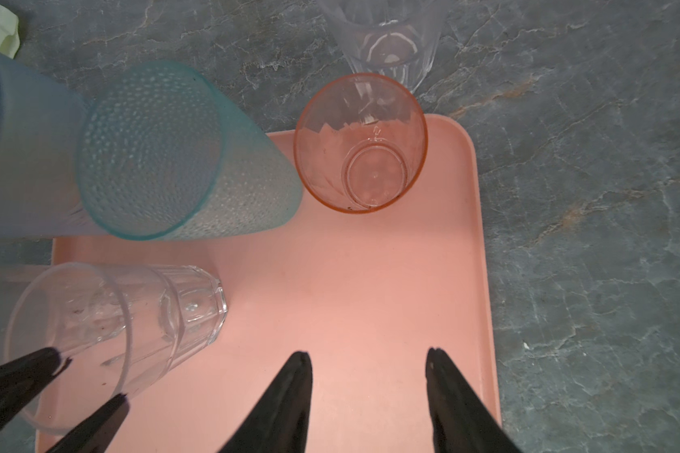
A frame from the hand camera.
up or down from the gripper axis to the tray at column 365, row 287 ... Down.
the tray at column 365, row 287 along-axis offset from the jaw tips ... 10.3 cm.
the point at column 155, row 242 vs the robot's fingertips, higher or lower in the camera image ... Higher.
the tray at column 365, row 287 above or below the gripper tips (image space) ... Above.
